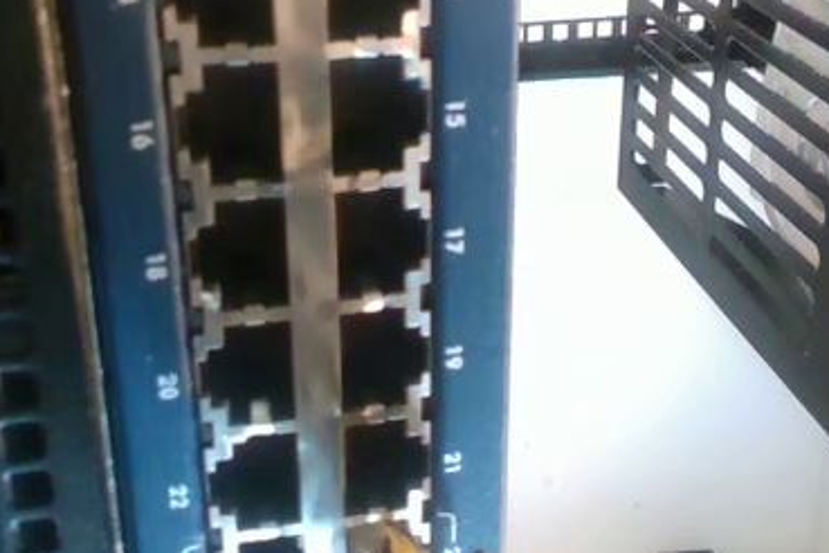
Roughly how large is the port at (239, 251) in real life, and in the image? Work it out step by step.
Real span ≈ 1.1 cm
Opposite edges: (239, 203), (239, 309)
Span in the image = 309 - 203 = 106 px
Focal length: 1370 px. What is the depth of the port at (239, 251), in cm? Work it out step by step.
Distance from the camera = focal length * real span / span in the image = 1370 * 1.1 / 106 = 14.2 cm
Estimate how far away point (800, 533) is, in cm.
446.2
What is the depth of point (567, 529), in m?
4.20
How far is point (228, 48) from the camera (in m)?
0.13
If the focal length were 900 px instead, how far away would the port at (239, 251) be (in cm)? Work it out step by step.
Distance from the camera = focal length * real span / span in the image = 900 * 1.1 / 106 = 9.3 cm
